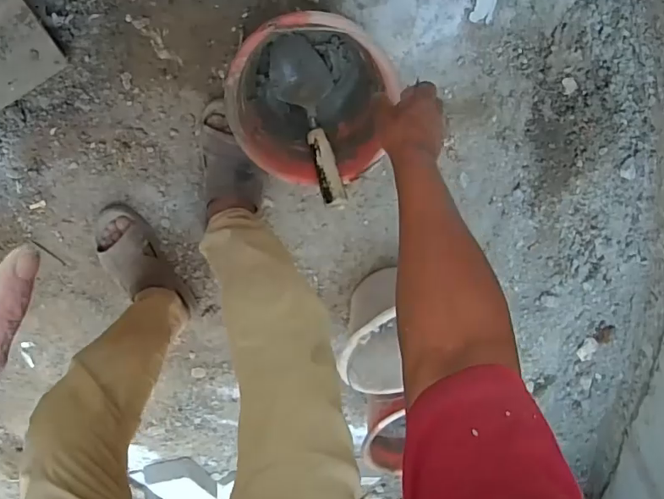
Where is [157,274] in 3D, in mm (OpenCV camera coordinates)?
(-314, 47, 902)

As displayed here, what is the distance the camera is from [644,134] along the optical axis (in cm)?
94.0

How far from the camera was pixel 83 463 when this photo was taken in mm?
513

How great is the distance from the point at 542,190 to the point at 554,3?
0.375 meters

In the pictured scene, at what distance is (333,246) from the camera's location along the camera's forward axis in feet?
3.220

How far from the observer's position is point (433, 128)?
0.535 m

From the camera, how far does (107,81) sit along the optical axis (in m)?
0.738

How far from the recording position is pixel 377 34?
0.770 m

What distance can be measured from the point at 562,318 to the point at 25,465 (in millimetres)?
1229

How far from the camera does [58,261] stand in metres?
0.901

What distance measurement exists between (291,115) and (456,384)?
1.972 ft

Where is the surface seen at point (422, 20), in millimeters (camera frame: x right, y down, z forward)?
(159, -357, 768)

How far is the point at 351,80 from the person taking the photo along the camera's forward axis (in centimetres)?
80.0

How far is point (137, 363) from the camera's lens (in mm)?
720

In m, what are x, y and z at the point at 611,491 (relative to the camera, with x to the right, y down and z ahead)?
(1.161, 0.922, 1.676)
